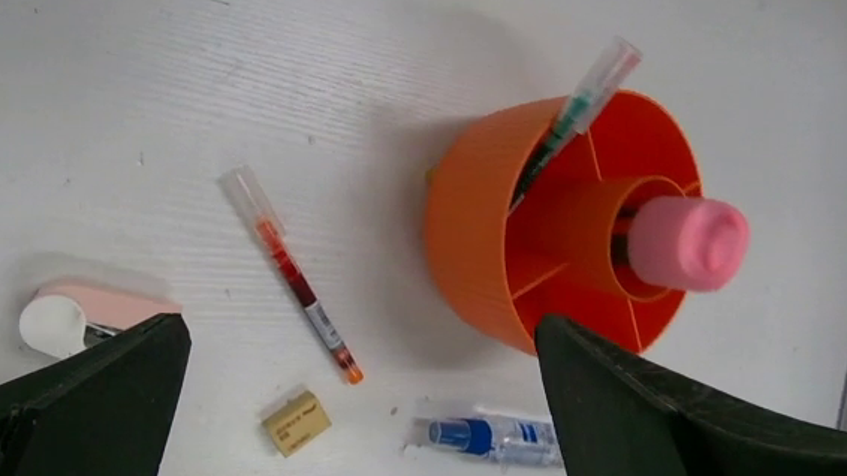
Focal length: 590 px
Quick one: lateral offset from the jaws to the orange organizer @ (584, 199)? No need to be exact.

right 0.10 metres

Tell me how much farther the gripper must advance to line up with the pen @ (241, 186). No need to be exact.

0.14 metres

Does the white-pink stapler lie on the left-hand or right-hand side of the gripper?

left

